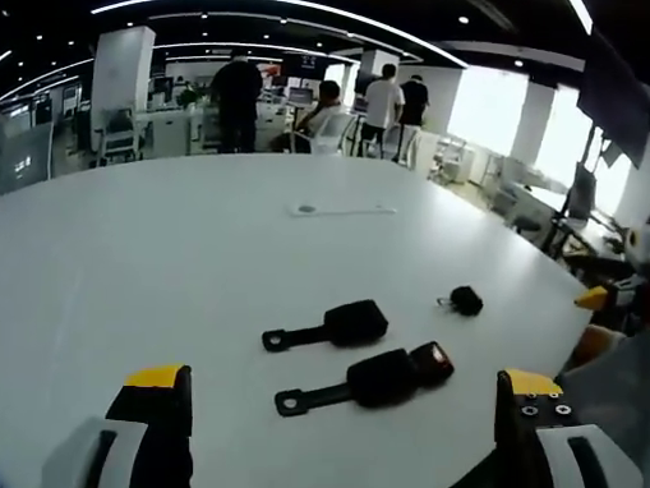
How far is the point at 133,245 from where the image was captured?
1.371 feet

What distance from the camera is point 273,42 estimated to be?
16.376 feet

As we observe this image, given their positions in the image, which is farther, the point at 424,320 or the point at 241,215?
the point at 241,215

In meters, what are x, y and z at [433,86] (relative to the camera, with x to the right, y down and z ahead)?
(2.275, -3.390, 4.739)

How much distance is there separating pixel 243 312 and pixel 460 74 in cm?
580.6

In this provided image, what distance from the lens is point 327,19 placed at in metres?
3.720

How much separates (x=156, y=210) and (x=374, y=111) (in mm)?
3146

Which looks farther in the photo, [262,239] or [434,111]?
[434,111]

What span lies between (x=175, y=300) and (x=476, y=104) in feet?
17.896

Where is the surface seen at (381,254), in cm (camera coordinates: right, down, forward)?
(11.1, 2.2, 52.7)

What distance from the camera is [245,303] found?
1.180 ft

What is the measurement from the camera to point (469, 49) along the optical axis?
11.093 ft

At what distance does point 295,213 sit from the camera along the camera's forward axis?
0.628 meters

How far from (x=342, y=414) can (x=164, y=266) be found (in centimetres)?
35.0

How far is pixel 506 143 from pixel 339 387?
490.3 cm

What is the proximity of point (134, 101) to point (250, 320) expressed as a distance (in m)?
5.260

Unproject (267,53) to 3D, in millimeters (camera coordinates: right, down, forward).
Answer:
(-1427, -4483, 5123)

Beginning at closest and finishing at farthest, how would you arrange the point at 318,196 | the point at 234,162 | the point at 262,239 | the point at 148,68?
1. the point at 262,239
2. the point at 318,196
3. the point at 234,162
4. the point at 148,68

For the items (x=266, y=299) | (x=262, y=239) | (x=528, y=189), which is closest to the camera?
(x=266, y=299)

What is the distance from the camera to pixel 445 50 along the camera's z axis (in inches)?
156.78

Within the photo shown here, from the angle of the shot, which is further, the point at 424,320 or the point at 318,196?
the point at 318,196

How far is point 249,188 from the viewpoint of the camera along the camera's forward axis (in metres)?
0.726

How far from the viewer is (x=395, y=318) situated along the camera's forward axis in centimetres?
37.7
